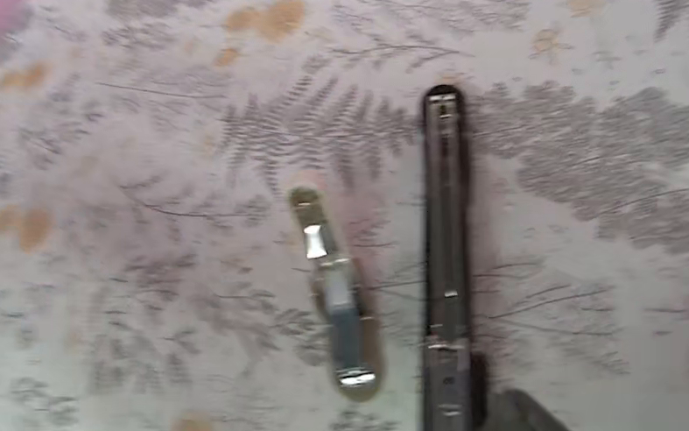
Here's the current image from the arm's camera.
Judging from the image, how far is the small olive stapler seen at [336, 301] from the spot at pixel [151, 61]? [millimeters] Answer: I'd say 290 mm.
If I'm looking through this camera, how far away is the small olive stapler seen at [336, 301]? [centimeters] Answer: Around 34.2 cm.
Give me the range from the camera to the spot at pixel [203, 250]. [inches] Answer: It's 15.9 in away.
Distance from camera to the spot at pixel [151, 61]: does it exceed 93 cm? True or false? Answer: False.
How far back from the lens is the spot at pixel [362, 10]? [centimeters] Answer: The spot at pixel [362, 10] sits about 45.6 cm away.
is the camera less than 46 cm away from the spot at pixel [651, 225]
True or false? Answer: True.
